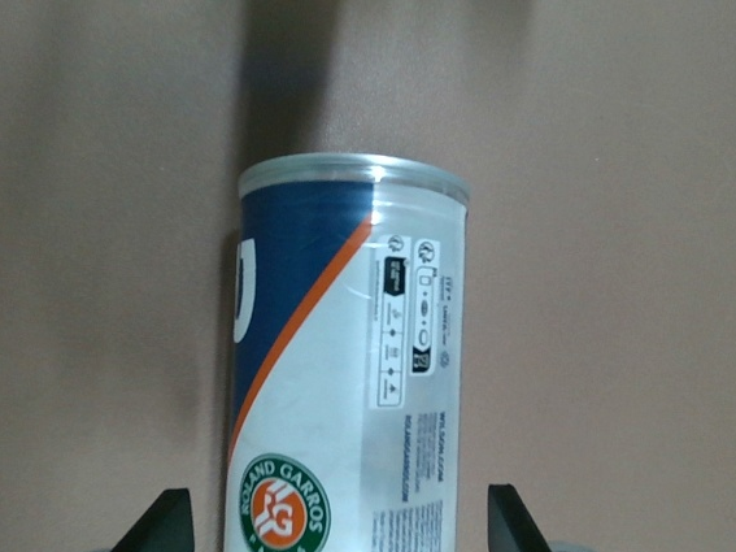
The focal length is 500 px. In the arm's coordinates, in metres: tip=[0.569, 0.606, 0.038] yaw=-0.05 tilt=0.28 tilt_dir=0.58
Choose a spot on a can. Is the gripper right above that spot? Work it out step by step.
Can: pixel (343, 466)
Where the gripper would land: (341, 496)
Error right in the picture ≈ -0.005 m
Error up in the picture ≈ 0.019 m
Picture right, in the arm's axes = (cos(yaw), sin(yaw)) = (cos(-0.05), sin(-0.05)) = (0.999, -0.050)
Picture up, in the arm's axes = (-sin(yaw), cos(yaw)) = (0.050, 0.999)
Move = error right * picture right + error up * picture up = -0.005 * (0.999, -0.050) + 0.019 * (0.050, 0.999) = (-0.004, 0.019) m
Goal = tip + move = (0.569, 0.606) + (-0.004, 0.019) = (0.565, 0.625) m
Length of the move = sqrt((-0.004)^2 + 0.019^2) = 0.019 m
Lined up (within 0.02 m)? 0.019 < 0.02, so yes
